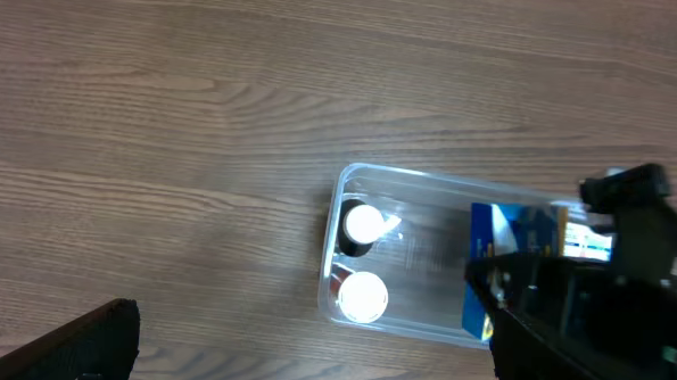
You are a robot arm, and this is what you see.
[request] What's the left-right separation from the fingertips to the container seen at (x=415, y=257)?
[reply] right by 4.4 in
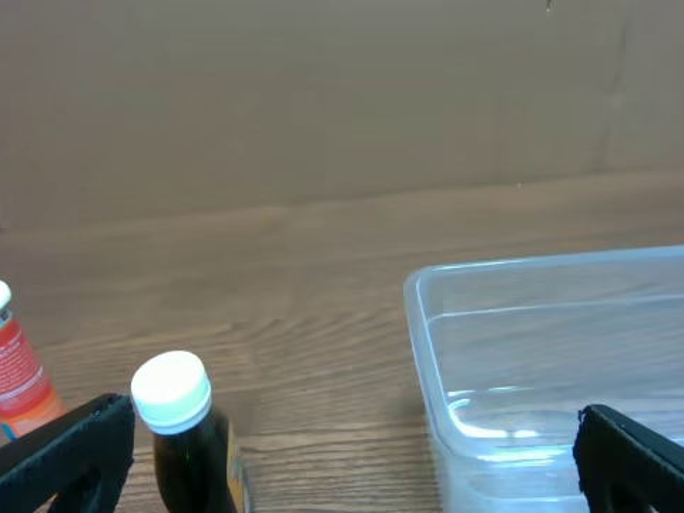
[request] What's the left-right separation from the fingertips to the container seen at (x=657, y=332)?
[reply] right by 7.8 in
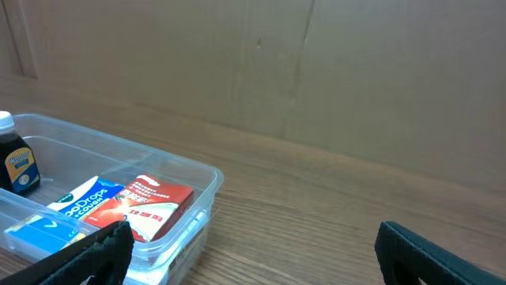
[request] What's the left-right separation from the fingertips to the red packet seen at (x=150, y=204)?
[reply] left by 4.1 in
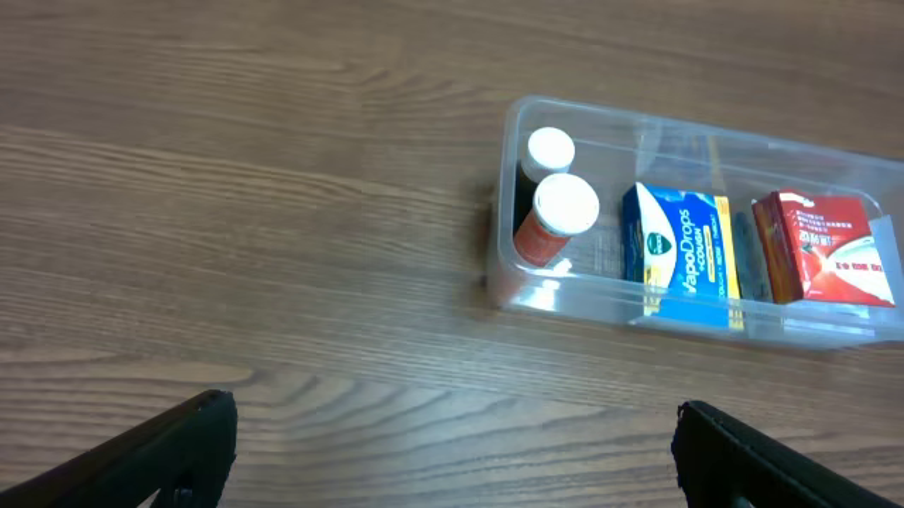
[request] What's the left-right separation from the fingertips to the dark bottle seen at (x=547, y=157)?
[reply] right by 2.2 in
